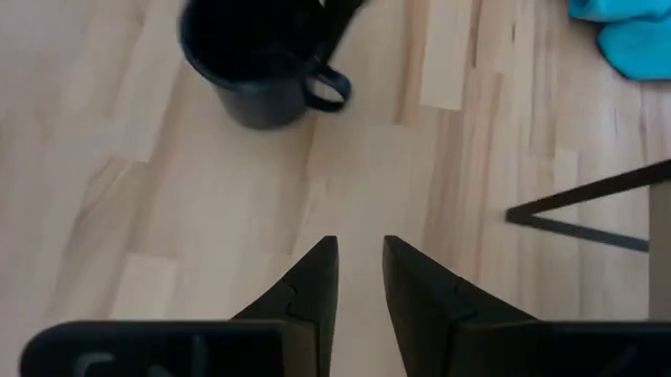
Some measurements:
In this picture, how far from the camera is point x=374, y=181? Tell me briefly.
In camera coordinates, point x=374, y=181 has a depth of 12.1 inches.
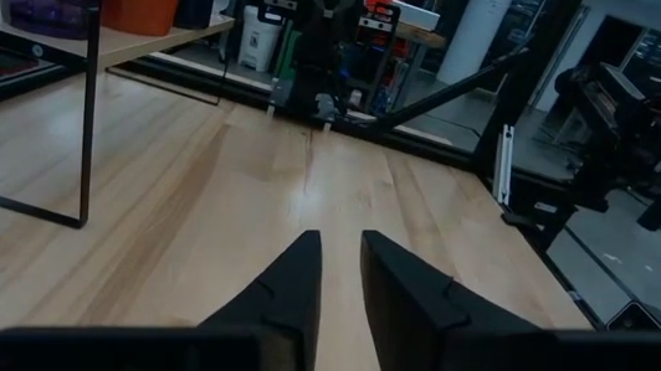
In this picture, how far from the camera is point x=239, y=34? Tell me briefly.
In camera coordinates, point x=239, y=34 has a depth of 25.6 inches.
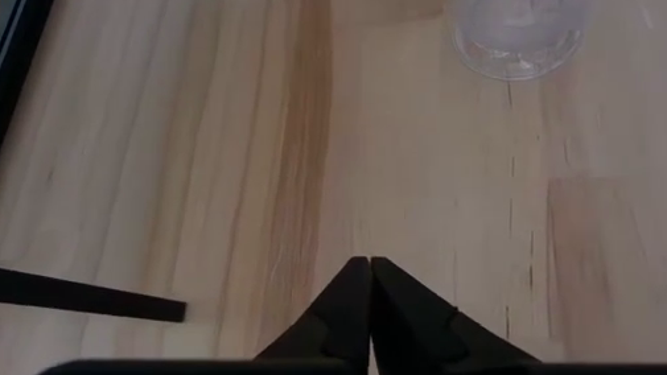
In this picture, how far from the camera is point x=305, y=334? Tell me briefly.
In camera coordinates, point x=305, y=334 has a depth of 2.5 inches.
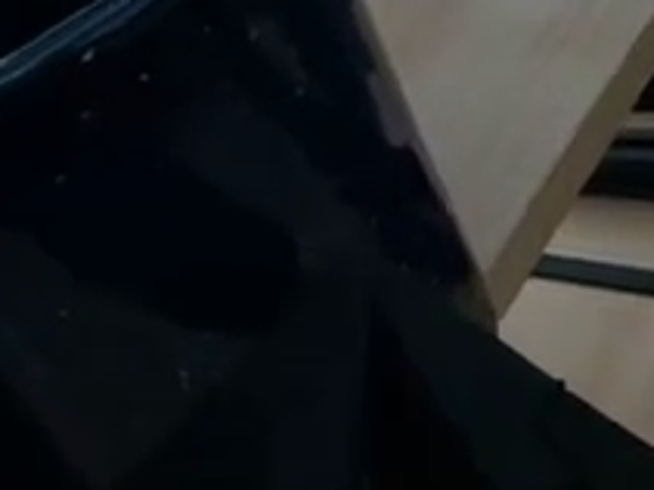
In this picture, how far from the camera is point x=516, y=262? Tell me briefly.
In camera coordinates, point x=516, y=262 has a depth of 6.8 inches.
